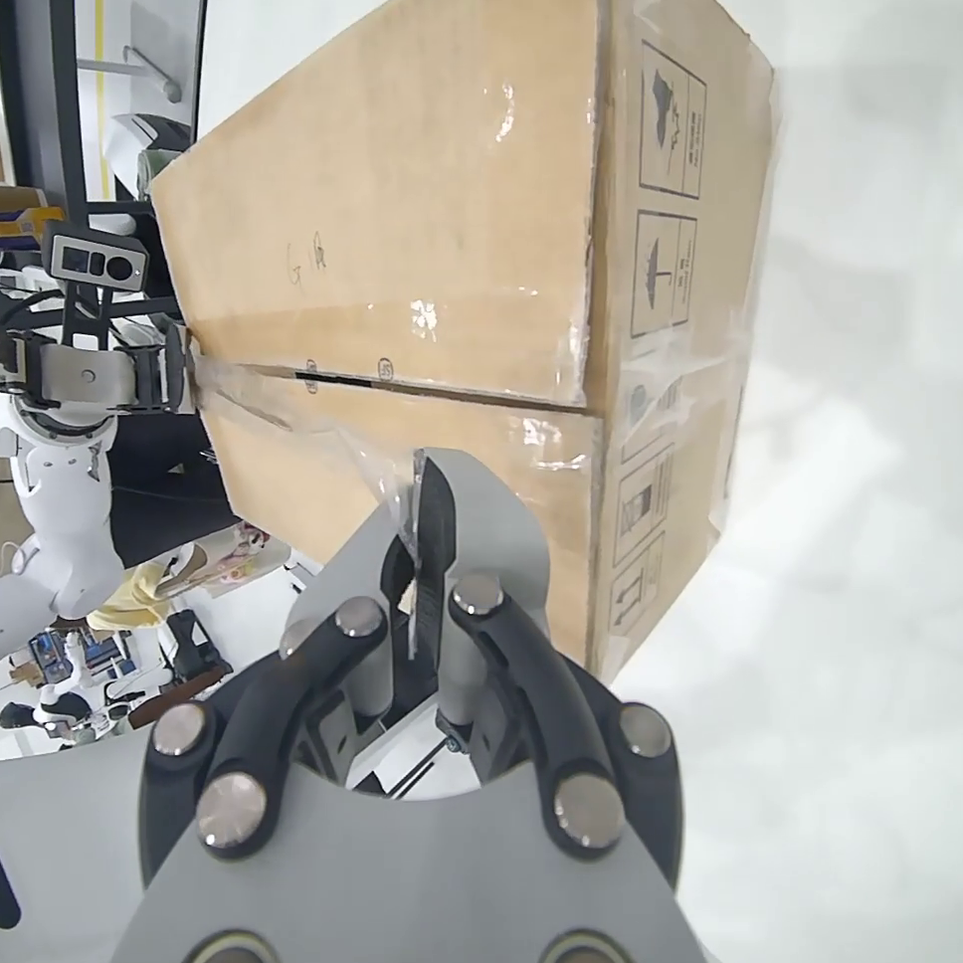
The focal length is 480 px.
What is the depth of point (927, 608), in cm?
22.2
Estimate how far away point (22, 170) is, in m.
0.76
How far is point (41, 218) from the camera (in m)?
0.68
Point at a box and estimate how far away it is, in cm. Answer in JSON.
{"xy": [493, 210], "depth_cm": 13.6}
